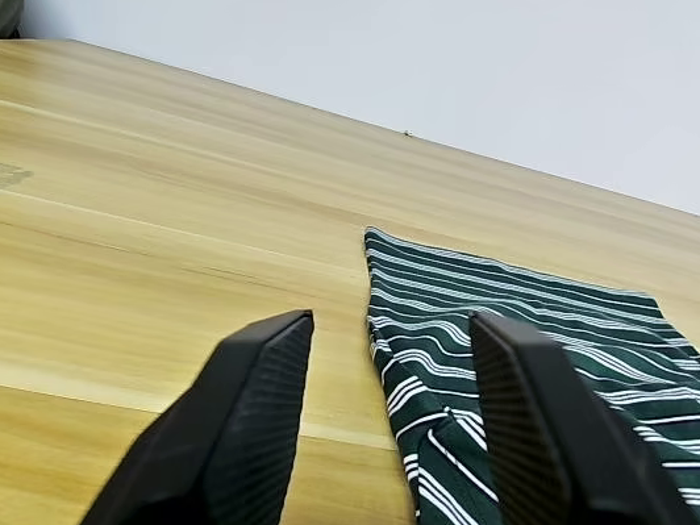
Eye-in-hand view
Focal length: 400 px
| the spot at pixel (188,116) camera distance | 56.6 centimeters. |
| the table near (109,203) distance from viewpoint | 32.4 centimeters. |
| camera-to-T-shirt near (634,367) distance | 28.4 centimeters. |
| the T-shirt near (634,367) ↔ the table near (109,203) distance | 42.0 centimeters. |
| 3D distance between the spot at pixel (124,319) and the spot at pixel (504,351) | 21.4 centimeters. |
| deeper object, the spot at pixel (178,323) vs the spot at pixel (137,174) | The spot at pixel (137,174). |
| camera proximity the spot at pixel (74,283) vs the spot at pixel (504,351) | The spot at pixel (504,351). |
| depth to the spot at pixel (490,324) | 8.3 centimeters. |
